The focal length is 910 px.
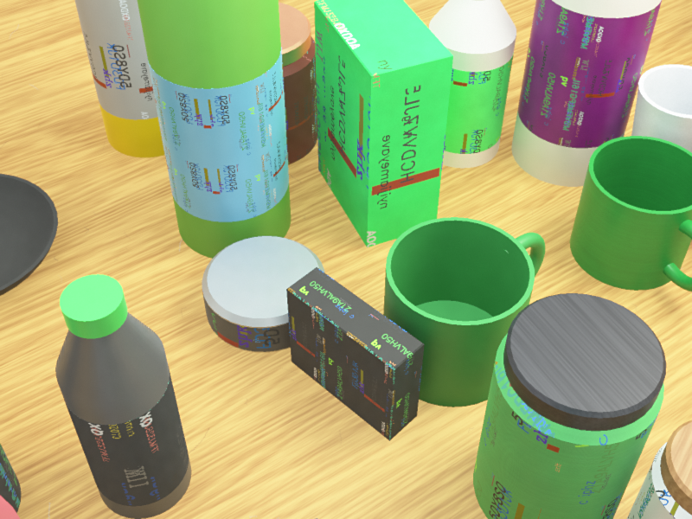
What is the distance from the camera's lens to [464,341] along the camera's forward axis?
54.3cm

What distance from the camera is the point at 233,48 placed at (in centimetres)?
55.5

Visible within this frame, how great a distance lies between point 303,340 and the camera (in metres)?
0.585

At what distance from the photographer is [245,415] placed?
58.7 centimetres

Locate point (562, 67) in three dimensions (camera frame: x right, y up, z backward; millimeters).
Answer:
(159, 140, -669)

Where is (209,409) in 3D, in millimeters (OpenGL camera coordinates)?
(-88, -97, -590)

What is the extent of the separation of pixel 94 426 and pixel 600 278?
379 millimetres

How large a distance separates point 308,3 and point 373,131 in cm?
37.4

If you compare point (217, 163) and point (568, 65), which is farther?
point (568, 65)

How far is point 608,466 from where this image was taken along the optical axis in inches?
17.87

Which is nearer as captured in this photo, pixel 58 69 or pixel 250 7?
pixel 250 7

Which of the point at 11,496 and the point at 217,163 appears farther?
the point at 217,163

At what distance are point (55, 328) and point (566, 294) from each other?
1.172 ft

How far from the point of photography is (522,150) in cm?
74.7

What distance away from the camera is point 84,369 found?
44.8 centimetres

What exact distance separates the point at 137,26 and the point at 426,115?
0.754ft

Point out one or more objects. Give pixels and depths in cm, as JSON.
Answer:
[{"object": "can", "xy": [254, 291], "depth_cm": 61.5}, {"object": "mug", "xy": [459, 289], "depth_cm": 64.0}, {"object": "box", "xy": [381, 113], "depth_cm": 60.5}, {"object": "jar", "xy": [567, 410], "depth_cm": 42.8}]

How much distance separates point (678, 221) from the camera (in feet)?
2.018
